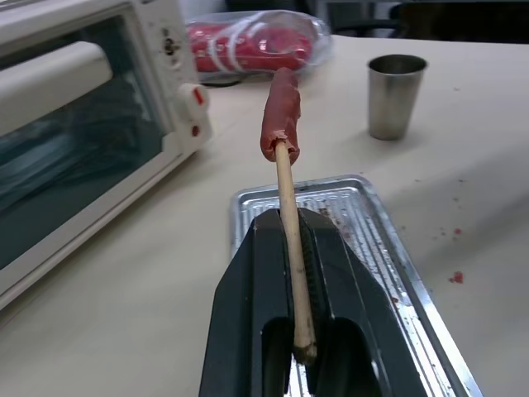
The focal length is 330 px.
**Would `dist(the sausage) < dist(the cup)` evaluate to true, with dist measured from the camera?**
yes

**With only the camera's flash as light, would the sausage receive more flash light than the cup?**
yes

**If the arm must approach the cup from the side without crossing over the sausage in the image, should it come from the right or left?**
right

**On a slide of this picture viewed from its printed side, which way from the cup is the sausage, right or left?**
left

